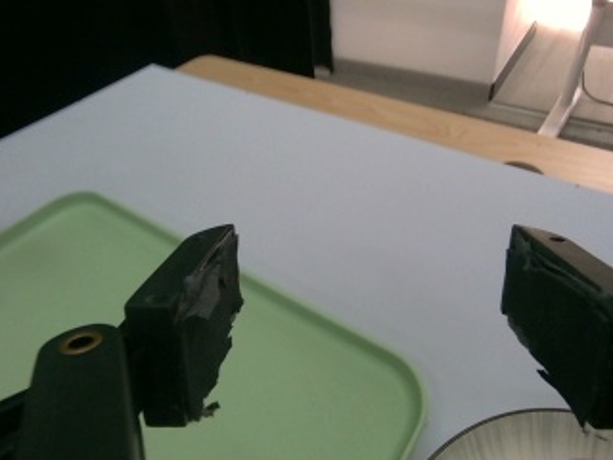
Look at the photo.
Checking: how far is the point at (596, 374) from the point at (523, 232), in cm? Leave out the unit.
3.3

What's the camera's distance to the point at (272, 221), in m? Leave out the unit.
0.366

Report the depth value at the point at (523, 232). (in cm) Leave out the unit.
8.9

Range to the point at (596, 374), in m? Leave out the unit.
0.066

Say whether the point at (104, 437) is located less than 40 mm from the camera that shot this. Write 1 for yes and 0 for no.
0

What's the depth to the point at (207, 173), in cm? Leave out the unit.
42.7

